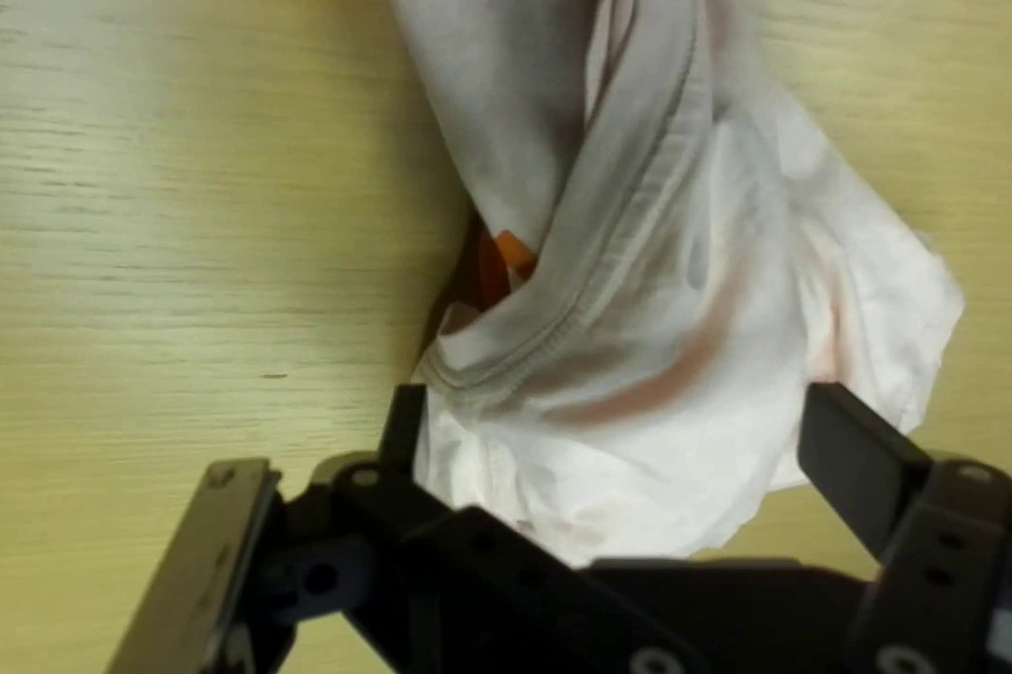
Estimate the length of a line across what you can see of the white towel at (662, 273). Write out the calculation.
Physical span ≈ 16.0 cm
Edge pixels: (484, 282), (941, 261)
Span in the image = √((941 − 484)² + (282 − 261)²) = 457 px
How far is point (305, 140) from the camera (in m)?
0.209
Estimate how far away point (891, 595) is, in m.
0.082
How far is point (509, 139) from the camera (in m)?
0.185
